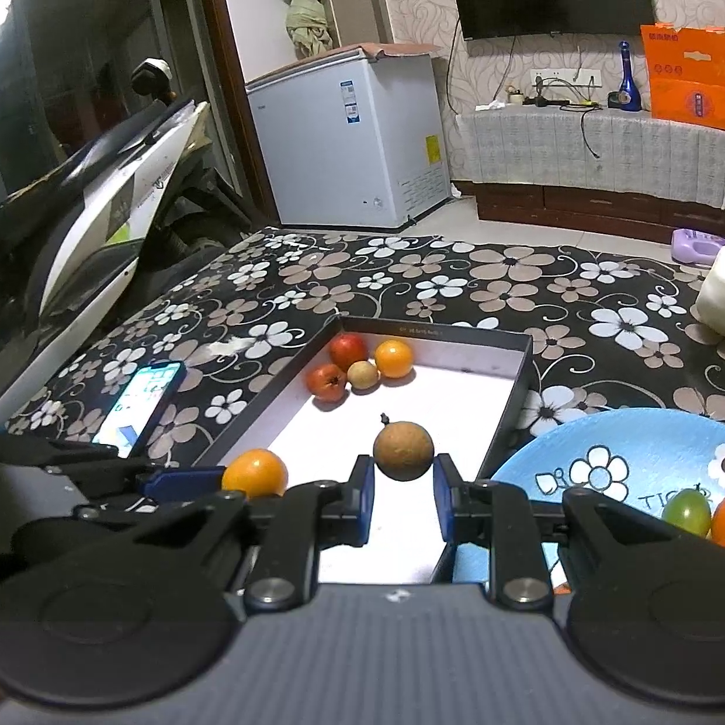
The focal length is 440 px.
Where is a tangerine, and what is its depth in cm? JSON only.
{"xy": [258, 473], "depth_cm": 21.2}
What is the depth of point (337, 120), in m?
1.711
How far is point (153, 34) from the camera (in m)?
1.439
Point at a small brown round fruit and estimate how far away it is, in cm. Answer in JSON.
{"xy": [404, 449], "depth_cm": 14.4}
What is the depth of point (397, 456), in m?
0.144
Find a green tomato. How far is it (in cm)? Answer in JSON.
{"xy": [686, 510], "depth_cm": 17.9}
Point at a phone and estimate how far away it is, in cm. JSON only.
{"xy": [128, 425], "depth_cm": 35.9}
